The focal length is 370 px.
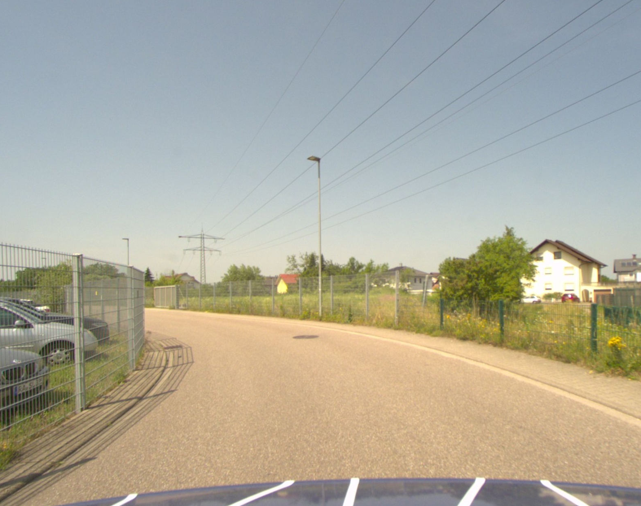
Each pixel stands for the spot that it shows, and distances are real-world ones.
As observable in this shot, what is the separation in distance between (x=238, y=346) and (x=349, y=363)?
445cm

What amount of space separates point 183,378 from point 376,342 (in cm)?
561

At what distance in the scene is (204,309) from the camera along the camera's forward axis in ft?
89.5

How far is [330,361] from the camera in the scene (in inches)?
332

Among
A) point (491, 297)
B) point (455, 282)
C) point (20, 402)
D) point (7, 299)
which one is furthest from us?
point (491, 297)

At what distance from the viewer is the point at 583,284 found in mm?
57584

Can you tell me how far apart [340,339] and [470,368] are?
18.1 ft

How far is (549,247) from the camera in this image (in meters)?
62.1

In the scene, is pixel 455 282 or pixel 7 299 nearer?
pixel 7 299

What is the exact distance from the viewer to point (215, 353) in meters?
10.3

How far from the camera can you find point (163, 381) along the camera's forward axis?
7380 millimetres

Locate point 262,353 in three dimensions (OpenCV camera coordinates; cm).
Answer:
(-153, 273, 1001)

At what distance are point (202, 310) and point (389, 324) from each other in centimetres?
1865

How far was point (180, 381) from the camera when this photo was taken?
727 cm

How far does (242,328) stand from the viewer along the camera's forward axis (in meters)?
16.3

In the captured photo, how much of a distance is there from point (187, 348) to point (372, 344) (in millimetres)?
5578

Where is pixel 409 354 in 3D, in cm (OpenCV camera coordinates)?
(223, 250, 877)

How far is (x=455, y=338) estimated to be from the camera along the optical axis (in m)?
9.78

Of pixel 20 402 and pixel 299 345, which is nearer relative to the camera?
pixel 20 402

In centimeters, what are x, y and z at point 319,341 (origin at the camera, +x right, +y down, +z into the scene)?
(0, 281, 1162)

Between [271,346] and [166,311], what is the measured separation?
22120 mm

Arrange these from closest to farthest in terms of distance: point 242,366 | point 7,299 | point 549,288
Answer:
point 7,299
point 242,366
point 549,288

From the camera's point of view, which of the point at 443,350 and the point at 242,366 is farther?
the point at 443,350
